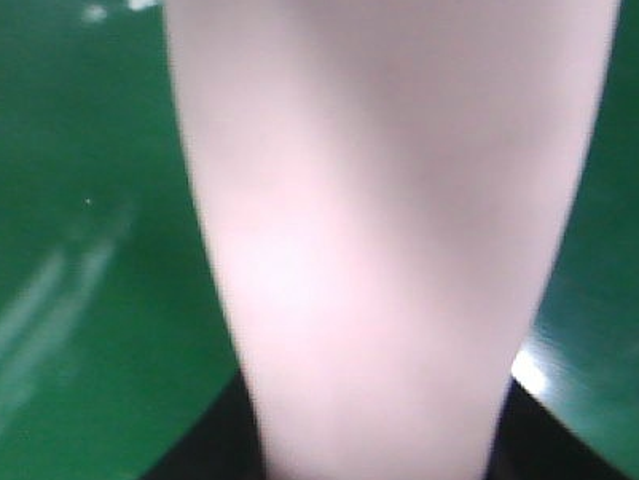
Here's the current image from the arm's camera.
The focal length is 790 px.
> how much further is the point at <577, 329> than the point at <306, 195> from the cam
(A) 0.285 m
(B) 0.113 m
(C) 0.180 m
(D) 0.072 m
B
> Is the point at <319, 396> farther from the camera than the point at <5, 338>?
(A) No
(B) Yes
A
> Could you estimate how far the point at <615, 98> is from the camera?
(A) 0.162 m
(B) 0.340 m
A
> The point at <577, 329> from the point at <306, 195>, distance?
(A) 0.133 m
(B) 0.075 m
A
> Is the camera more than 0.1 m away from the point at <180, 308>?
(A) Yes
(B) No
A
